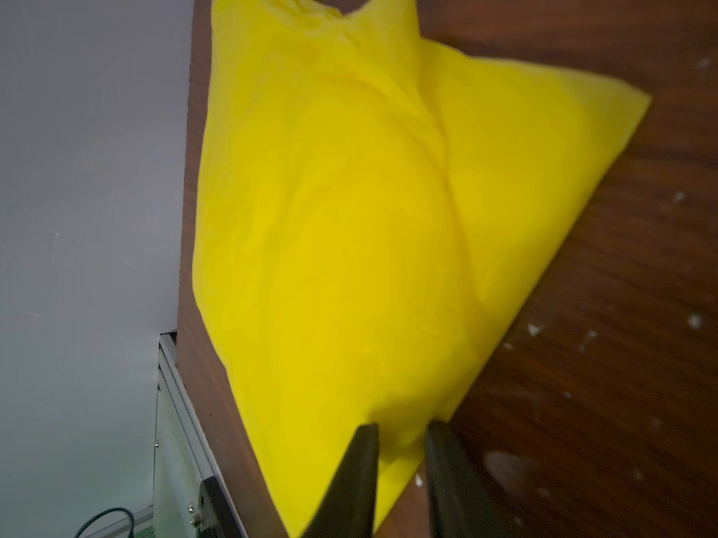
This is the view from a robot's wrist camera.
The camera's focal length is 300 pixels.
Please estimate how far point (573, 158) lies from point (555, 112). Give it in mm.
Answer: 11
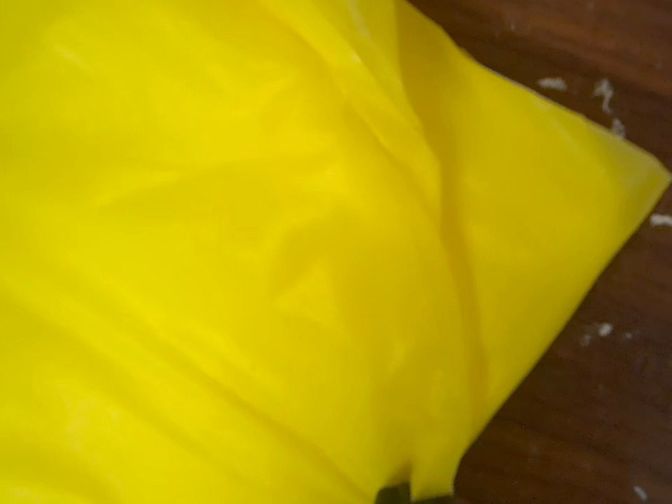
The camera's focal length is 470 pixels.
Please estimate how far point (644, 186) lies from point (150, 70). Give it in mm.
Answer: 99
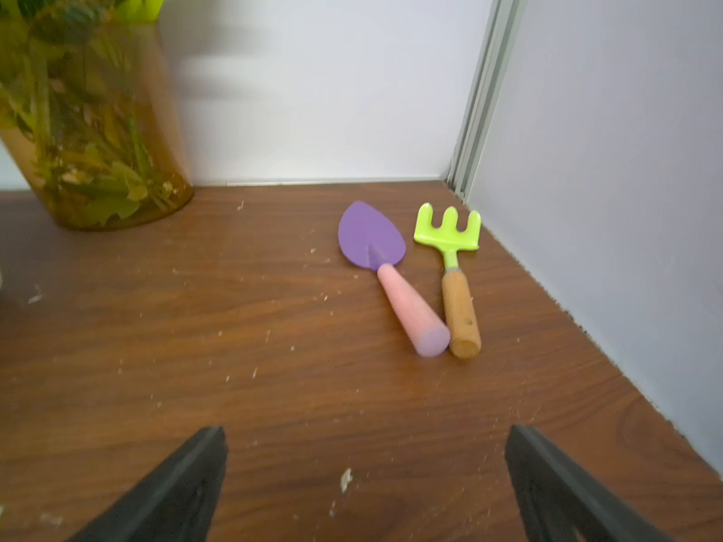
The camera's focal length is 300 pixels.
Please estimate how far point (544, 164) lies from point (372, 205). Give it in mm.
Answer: 210
